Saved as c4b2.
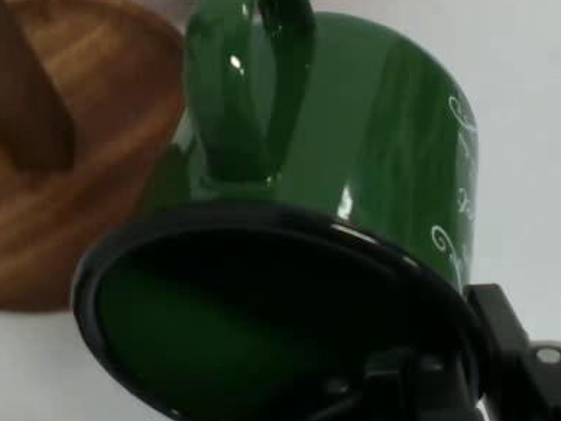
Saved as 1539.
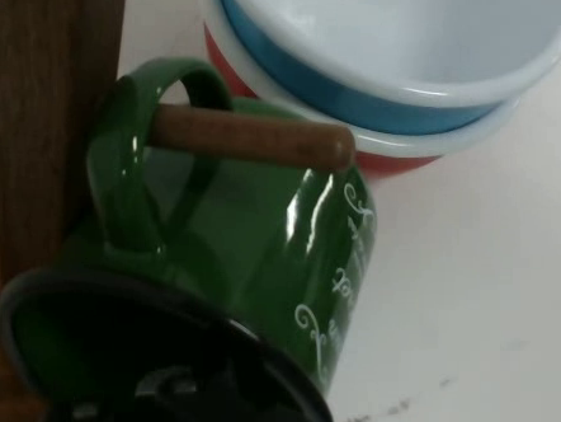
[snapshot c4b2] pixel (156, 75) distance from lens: 38.2 cm.
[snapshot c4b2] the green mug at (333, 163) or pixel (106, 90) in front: The green mug at (333, 163).
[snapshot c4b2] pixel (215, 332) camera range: 21.6 cm.
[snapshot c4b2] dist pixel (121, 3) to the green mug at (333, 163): 25.4 cm.
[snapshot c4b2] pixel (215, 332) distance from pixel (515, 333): 8.0 cm.
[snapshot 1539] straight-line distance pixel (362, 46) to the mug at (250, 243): 19.9 cm.
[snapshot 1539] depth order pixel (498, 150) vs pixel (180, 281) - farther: Pixel (498, 150).
